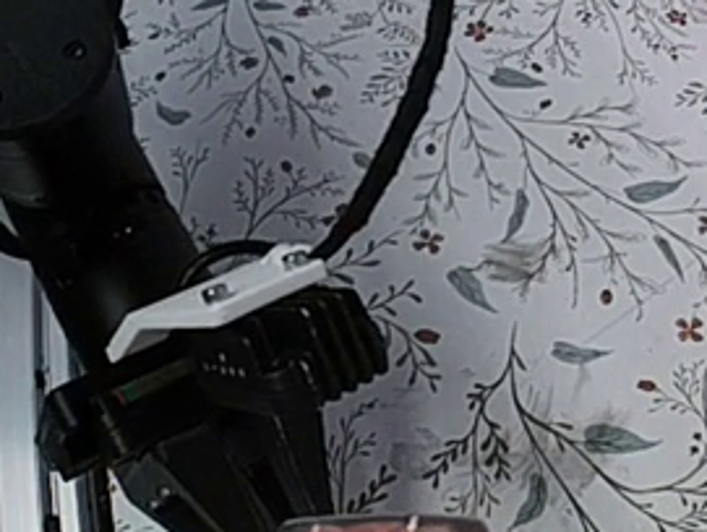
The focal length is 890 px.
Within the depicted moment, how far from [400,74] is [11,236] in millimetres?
276

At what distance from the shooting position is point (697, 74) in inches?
18.89

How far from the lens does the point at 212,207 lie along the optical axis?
18.33 inches

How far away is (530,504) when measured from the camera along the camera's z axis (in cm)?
34.8

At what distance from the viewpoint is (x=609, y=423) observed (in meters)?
0.362

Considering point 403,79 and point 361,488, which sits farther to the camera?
point 403,79

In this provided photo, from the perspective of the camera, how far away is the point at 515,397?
1.236 feet

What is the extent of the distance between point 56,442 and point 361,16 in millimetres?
362

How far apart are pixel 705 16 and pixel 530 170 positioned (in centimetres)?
17.4

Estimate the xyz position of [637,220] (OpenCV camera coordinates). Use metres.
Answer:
(0.140, -0.021, 0.424)

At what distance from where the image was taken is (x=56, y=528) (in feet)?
1.197

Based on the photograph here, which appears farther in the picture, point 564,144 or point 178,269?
point 564,144

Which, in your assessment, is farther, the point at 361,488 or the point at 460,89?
the point at 460,89

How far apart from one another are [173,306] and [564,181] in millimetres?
267

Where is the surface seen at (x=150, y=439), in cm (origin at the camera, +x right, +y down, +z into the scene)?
(-6.0, 5.2, 25.8)

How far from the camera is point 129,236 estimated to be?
292 mm

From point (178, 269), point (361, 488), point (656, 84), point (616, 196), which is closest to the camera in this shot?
point (178, 269)

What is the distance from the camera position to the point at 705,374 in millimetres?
368

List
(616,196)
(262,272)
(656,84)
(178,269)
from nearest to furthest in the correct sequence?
(262,272) < (178,269) < (616,196) < (656,84)

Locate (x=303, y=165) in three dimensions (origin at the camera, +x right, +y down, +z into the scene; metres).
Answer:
(-0.027, -0.054, 0.475)

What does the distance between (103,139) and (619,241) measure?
0.261 metres

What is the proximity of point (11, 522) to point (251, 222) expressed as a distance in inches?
7.56

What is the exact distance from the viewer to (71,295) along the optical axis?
29.0 centimetres
